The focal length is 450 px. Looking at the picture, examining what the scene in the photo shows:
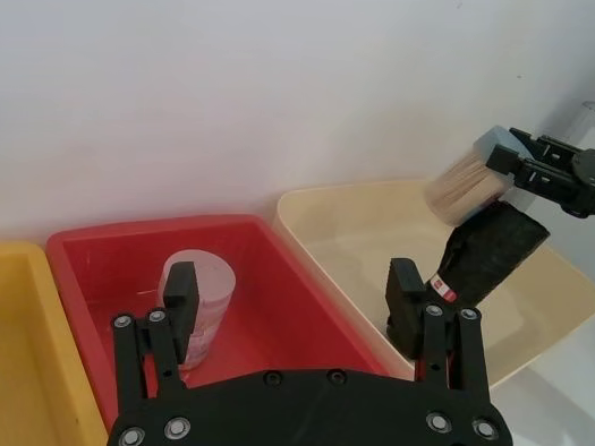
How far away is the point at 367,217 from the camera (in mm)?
593

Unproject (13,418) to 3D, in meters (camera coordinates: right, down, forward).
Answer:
(-0.177, 0.122, 0.265)

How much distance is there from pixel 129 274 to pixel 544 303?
0.544 m

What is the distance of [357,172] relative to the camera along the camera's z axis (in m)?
0.546

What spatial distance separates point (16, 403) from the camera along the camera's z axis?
273 millimetres

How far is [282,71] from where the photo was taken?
36.9cm

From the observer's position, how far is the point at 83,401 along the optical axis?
235 millimetres

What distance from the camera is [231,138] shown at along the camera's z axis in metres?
0.374

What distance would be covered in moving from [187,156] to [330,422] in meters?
0.282

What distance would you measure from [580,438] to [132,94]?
0.563 m

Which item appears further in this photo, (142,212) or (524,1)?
(524,1)

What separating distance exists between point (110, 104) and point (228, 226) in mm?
156

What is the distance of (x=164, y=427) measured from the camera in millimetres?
105

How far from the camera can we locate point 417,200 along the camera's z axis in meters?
0.657

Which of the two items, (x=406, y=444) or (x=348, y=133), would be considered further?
(x=348, y=133)

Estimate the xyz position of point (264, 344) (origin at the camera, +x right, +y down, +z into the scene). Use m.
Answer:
(-0.030, 0.111, 0.401)

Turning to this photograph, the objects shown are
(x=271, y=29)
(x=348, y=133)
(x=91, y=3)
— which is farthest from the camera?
(x=348, y=133)

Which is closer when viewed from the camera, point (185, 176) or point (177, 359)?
point (177, 359)

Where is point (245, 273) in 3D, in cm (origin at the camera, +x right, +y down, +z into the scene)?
(-5.1, 4.9, 43.3)

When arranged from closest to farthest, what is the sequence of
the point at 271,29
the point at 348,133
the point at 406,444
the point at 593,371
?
1. the point at 406,444
2. the point at 271,29
3. the point at 348,133
4. the point at 593,371

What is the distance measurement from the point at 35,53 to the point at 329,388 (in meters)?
0.235

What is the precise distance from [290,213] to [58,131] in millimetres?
258

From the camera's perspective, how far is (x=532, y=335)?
1.927 feet
